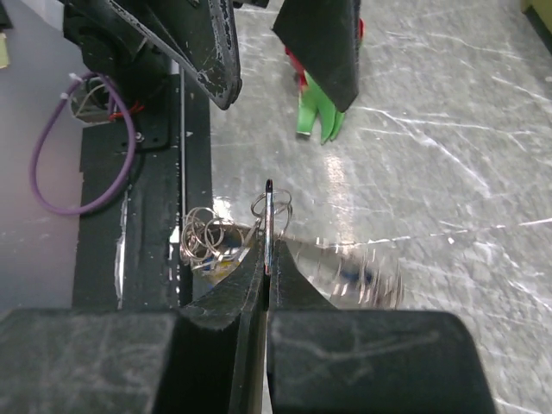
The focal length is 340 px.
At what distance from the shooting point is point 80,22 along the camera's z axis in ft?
1.055

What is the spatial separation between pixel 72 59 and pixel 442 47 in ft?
1.703

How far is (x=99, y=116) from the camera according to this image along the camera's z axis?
0.439 metres

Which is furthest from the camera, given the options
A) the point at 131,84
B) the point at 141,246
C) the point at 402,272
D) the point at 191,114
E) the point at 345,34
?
the point at 191,114

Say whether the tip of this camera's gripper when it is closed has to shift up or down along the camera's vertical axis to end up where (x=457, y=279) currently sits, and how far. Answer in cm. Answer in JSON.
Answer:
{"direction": "down", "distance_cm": 5.7}

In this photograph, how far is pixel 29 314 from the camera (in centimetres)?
3.4

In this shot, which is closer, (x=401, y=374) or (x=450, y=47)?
(x=401, y=374)

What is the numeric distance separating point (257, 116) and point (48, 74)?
312 millimetres

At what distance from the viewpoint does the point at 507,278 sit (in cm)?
34.2

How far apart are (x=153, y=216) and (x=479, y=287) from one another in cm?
35.9

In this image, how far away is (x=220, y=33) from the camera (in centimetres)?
12.1

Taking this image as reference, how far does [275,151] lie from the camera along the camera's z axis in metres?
0.412

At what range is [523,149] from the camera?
15.37 inches

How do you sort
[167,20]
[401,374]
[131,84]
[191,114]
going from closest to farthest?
[401,374], [167,20], [131,84], [191,114]

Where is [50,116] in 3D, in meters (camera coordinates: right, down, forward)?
(-0.311, -0.120, 0.450)

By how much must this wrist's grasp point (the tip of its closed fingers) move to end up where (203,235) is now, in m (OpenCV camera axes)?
(-0.081, 0.015, 0.223)

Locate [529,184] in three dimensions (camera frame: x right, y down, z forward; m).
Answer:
(0.276, -0.024, 0.375)

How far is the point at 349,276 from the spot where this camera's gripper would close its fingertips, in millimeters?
226

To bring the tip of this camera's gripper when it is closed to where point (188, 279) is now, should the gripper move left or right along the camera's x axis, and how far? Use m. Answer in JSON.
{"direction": "left", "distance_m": 0.096}

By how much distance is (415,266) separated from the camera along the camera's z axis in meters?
0.353

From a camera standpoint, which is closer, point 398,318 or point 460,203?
point 398,318

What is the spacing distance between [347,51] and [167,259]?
0.964ft

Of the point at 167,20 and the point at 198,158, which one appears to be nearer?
the point at 167,20

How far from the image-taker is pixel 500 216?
1.198 ft

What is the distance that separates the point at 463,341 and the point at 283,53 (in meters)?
0.488

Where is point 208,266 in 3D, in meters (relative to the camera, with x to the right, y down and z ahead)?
(-0.080, 0.066, 0.366)

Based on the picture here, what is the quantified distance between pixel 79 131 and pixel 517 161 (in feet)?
1.768
